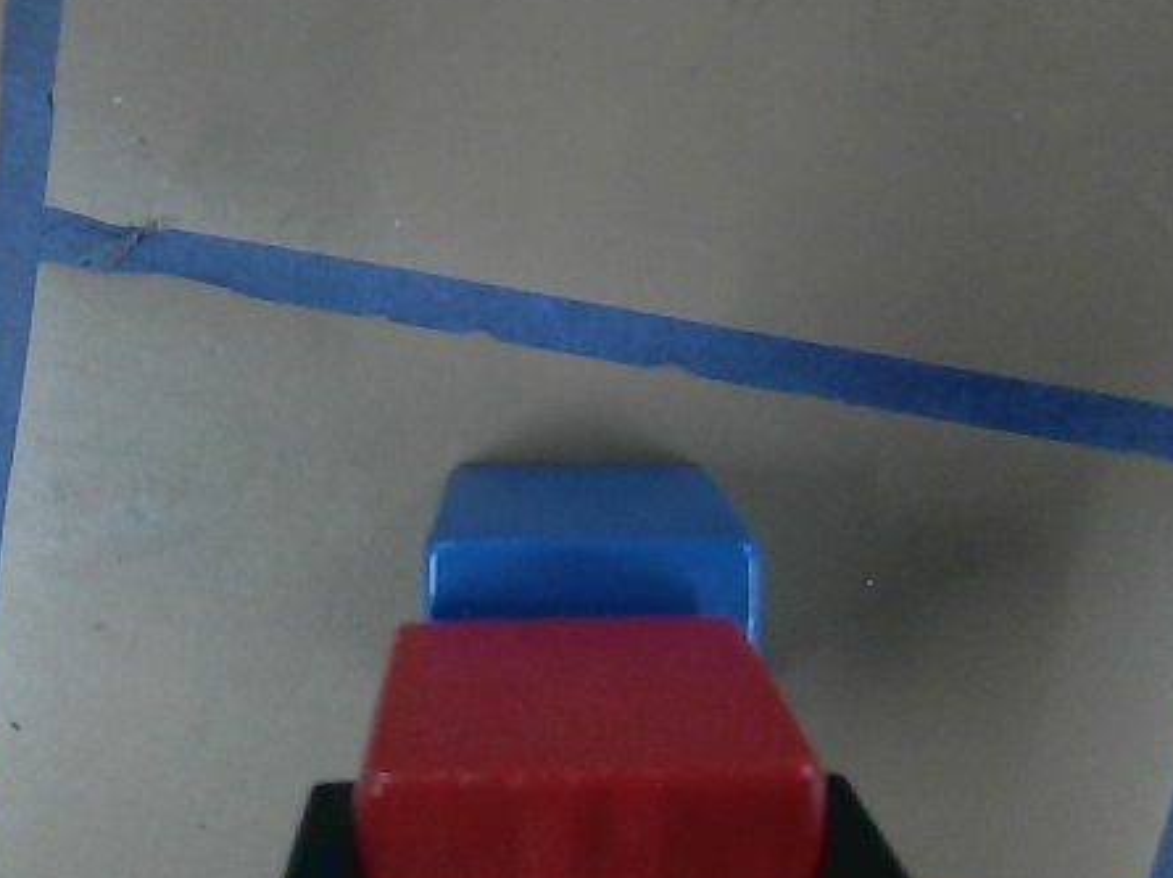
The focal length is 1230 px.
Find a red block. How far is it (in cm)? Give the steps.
Location: (594, 792)
Endpoints: (359, 826), (821, 826)
Apparent size = 821 - 359 = 462 px
Real size: about 4.9 cm
Distance = focal length * real size / apparent size = 1230 * 4.9 / 462 = 13.0 cm
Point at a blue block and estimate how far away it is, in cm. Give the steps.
Location: (528, 541)
Endpoints: (430, 531), (761, 560)
Apparent size = sqrt((761 - 430)^2 + (560 - 531)^2) = 332 px
Real size: about 4.9 cm
Distance = focal length * real size / apparent size = 1230 * 4.9 / 332 = 18.2 cm
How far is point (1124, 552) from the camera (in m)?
0.23
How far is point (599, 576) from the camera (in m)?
0.18
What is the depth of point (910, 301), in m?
0.22
